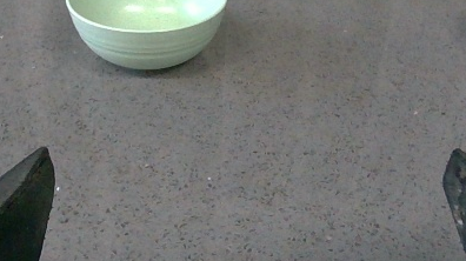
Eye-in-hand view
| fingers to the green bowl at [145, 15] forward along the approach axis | 34.6 centimeters. |
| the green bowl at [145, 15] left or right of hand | Left. |
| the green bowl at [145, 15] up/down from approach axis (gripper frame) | 11.8 centimeters down. |
